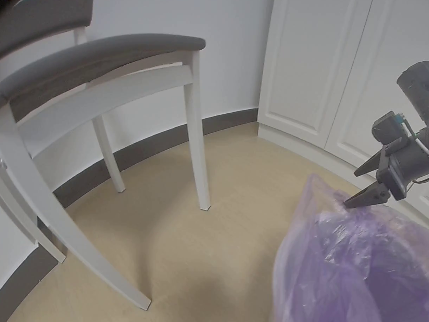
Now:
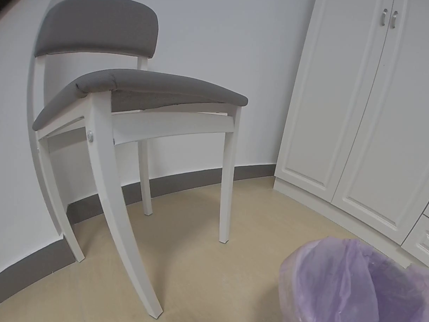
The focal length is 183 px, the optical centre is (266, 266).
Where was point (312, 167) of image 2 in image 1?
[300, 109]
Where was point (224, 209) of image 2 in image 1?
[199, 173]
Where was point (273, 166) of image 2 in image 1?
[254, 110]
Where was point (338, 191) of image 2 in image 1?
[332, 136]
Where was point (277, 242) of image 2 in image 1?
[266, 200]
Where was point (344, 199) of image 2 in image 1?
[339, 144]
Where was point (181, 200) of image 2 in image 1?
[155, 166]
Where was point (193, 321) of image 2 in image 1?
[184, 307]
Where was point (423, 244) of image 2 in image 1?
[427, 196]
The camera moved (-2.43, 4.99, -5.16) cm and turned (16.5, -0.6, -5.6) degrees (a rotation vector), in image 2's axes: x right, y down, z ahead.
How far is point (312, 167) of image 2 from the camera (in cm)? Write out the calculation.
Match in image 1: (300, 109)
Lens distortion: too large to triangulate
Depth ≈ 85.4 cm
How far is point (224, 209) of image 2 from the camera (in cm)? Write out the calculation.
Match in image 1: (199, 173)
Lens distortion: too large to triangulate
Depth ≈ 53.7 cm
